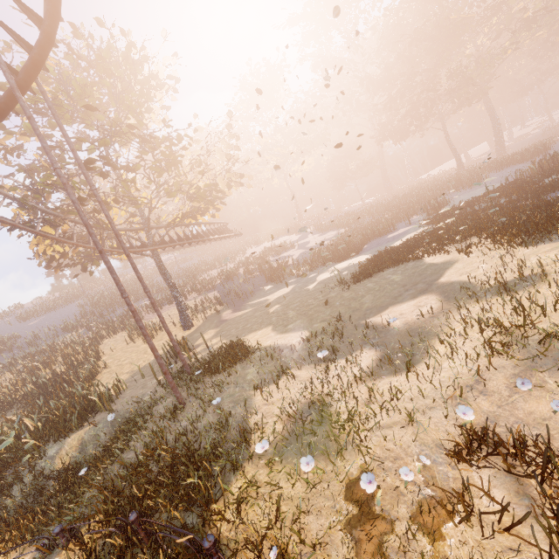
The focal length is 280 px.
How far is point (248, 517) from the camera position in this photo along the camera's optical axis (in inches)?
175

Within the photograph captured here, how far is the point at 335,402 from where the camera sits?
6.23 m

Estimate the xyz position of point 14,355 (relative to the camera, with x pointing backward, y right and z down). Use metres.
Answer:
(-29.95, -28.41, 8.10)

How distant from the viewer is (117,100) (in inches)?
698

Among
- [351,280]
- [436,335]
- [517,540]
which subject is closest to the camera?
[517,540]

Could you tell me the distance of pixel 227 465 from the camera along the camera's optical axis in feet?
18.4

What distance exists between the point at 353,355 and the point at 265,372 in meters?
2.71

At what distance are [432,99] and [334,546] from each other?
48.0 m

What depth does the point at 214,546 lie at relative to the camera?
363cm

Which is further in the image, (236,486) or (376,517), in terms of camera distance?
(236,486)

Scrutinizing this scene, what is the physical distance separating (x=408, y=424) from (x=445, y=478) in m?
0.87

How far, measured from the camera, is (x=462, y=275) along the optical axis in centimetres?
906

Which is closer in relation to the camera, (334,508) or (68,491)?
(334,508)

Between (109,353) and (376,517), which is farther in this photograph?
(109,353)

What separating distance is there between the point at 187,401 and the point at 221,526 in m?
5.06

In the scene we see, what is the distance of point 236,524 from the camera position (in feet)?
14.5

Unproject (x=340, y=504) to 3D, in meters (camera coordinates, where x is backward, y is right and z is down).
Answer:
(-4.07, 0.88, 3.28)

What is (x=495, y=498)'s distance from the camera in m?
3.50

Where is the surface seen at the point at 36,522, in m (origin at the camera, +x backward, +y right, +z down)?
(-7.81, -6.80, 6.80)

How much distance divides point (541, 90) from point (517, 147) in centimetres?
1737

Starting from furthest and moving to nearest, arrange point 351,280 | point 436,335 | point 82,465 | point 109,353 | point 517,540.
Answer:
point 109,353
point 351,280
point 82,465
point 436,335
point 517,540

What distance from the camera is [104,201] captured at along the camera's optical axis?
15.9m

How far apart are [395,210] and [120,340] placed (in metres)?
32.1
